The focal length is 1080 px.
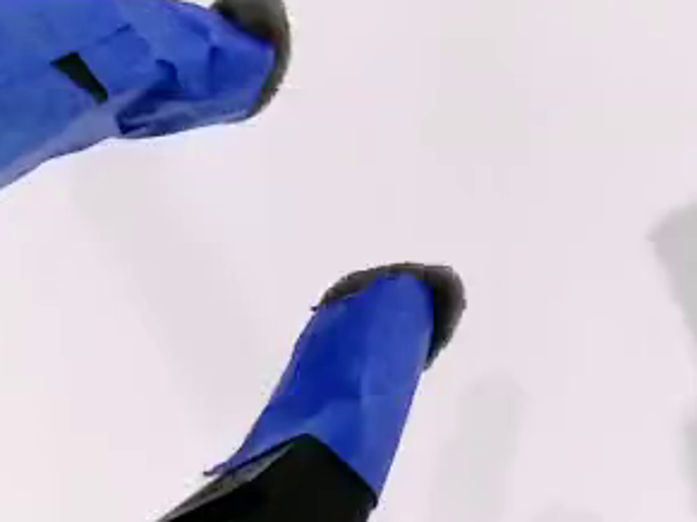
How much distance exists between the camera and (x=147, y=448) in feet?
1.150

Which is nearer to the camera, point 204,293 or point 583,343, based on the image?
point 583,343

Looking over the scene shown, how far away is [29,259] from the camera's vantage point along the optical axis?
39.2cm

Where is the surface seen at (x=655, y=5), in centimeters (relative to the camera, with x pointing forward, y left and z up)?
(23.2, -6.8, 5.7)

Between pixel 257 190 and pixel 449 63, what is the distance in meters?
0.078

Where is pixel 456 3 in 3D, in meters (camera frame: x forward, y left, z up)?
(0.272, -0.027, 0.066)

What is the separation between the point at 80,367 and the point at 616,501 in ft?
0.630

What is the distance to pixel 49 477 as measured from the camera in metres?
0.391

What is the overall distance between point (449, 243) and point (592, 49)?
0.065m

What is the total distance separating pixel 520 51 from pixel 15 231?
0.212 meters

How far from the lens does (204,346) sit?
13.24 inches

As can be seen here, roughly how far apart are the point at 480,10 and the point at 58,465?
0.217 m

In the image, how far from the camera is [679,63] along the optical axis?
230 mm

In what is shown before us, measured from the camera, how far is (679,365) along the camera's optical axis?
0.237 meters

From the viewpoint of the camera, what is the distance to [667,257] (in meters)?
0.239

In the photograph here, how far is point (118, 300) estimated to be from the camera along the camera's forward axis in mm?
359

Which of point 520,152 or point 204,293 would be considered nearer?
point 520,152

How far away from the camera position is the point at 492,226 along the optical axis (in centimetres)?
27.1

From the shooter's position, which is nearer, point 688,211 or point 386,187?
point 688,211

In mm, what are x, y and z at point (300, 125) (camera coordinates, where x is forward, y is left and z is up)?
(315, 14, 39)

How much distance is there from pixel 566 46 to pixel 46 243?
207 millimetres
